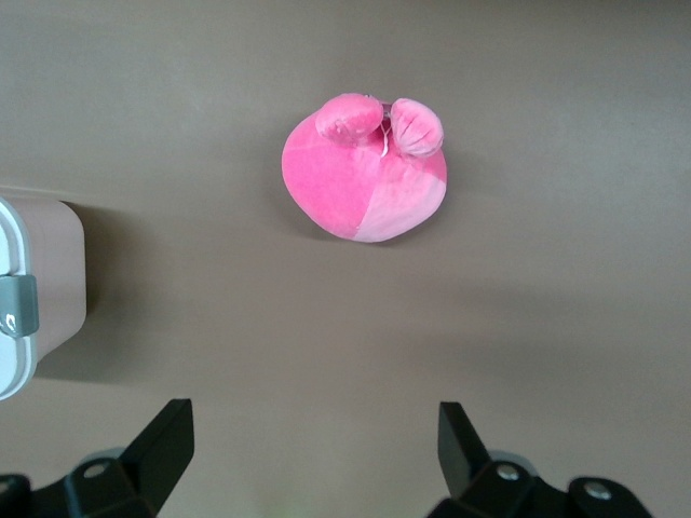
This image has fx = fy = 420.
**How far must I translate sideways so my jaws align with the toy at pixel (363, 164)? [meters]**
0.028 m to the right, more or less.

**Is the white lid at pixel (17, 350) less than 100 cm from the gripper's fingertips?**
yep

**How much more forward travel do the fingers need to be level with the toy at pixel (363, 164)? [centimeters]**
25.0 cm.

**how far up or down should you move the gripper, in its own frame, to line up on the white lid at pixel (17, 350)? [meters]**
The gripper should go 0.067 m down.

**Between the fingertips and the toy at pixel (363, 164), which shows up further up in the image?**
The toy at pixel (363, 164) is further up in the image.

